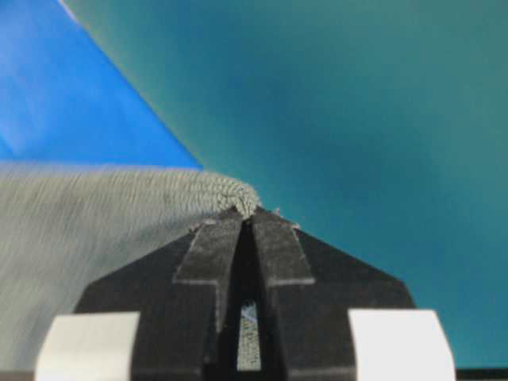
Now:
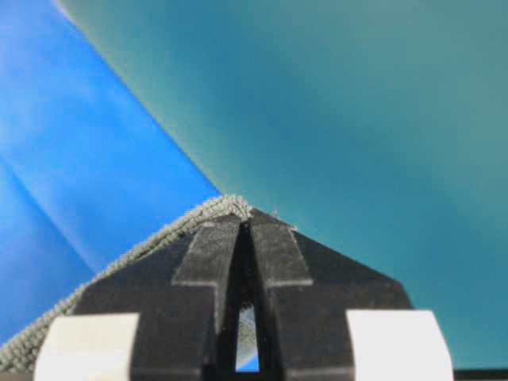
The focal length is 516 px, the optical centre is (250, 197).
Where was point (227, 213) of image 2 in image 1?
moved
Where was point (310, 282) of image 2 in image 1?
on the gripper
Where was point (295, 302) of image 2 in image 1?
on the gripper
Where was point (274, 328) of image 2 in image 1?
on the gripper
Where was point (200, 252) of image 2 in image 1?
on the gripper
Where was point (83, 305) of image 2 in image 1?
on the gripper
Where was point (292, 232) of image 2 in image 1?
on the gripper
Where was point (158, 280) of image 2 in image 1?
on the gripper
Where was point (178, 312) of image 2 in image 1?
on the gripper
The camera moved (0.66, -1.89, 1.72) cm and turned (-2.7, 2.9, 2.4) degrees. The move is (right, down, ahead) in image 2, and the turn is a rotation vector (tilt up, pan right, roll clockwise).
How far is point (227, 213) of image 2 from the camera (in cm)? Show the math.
Same point in image 1: it moved, so can't triangulate
Depth by eye ≈ 14.4 cm
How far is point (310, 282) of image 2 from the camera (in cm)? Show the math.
Same point in image 1: it moves with the camera, so can't triangulate
Depth by eye ≈ 9.1 cm
